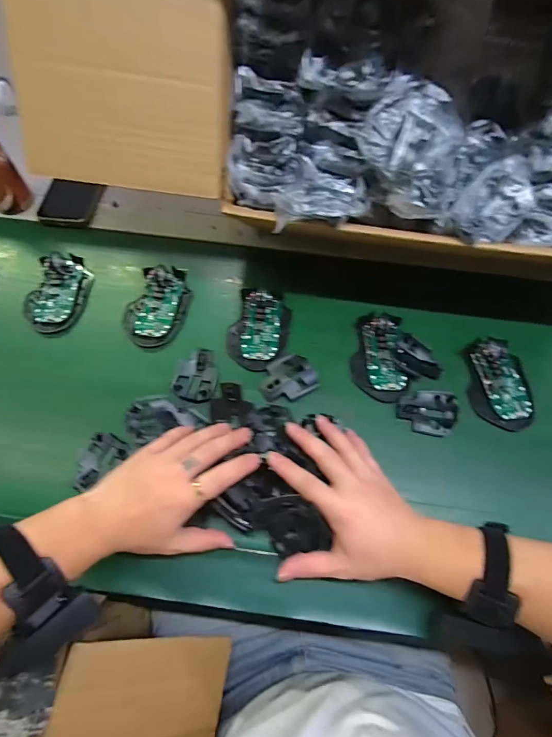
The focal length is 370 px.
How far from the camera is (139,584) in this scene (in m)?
0.33

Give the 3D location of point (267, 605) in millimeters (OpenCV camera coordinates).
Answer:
(-9, 233, 341)

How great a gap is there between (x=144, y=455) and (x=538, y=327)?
0.55 m

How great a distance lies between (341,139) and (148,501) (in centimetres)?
39.6

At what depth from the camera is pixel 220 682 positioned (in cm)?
36.7

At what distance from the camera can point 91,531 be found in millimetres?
290

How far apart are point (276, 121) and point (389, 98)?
10.6cm

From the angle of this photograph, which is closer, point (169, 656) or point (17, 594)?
point (17, 594)

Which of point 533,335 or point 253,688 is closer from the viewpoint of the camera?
point 253,688

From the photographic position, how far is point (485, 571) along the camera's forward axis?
0.28 metres

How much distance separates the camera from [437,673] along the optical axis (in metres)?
0.43

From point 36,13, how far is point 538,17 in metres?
0.58

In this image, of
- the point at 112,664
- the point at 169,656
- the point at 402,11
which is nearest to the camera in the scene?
the point at 112,664

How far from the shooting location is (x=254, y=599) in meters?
0.34

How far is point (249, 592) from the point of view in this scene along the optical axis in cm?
34.4

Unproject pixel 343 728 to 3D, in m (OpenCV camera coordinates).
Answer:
(0.056, 0.296, 0.275)

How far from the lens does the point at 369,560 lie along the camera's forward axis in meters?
0.32

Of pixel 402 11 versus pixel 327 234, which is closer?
pixel 402 11

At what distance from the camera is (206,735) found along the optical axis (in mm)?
340

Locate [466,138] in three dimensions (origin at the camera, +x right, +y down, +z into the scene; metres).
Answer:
(0.196, -0.231, 0.405)

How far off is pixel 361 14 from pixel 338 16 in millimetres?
28

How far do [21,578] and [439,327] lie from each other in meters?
0.65

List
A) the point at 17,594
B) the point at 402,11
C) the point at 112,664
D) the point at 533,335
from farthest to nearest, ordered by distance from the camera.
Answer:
the point at 533,335 → the point at 402,11 → the point at 112,664 → the point at 17,594
